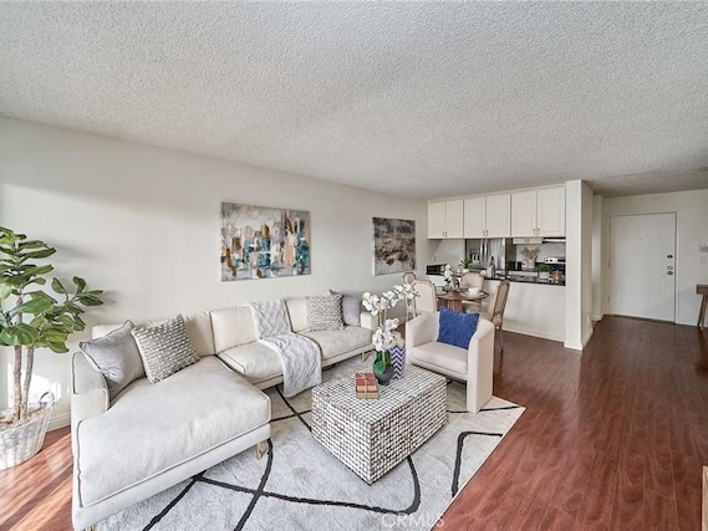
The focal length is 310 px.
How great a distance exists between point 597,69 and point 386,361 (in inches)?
84.7

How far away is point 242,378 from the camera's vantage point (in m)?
2.41

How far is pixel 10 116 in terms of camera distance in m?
2.27

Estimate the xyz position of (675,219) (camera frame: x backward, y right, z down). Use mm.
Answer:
(-5446, 5517, -789)

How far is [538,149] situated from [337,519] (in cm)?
334

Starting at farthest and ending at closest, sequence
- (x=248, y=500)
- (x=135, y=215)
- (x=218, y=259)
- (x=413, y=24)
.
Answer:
(x=218, y=259), (x=135, y=215), (x=248, y=500), (x=413, y=24)

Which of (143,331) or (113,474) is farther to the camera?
(143,331)

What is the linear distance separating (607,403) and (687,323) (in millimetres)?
4270

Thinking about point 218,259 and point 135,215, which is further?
point 218,259

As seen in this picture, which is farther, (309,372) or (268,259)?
(268,259)

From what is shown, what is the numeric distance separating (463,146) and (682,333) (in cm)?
505

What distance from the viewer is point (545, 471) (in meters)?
1.99

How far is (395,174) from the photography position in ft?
13.3

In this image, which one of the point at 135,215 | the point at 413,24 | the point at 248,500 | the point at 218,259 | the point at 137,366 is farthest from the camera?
the point at 218,259

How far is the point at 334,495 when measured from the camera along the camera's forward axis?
179cm

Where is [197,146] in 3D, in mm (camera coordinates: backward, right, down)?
(-2940, -1481, -1125)

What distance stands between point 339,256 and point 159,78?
123 inches

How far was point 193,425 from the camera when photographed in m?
1.81

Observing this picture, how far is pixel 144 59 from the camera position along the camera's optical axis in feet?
5.20

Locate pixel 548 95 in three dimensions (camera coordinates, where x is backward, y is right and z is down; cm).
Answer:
(-194, 119, -105)

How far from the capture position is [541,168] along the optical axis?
3667 mm

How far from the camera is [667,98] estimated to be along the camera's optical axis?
1.99 meters

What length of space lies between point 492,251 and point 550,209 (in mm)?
1357
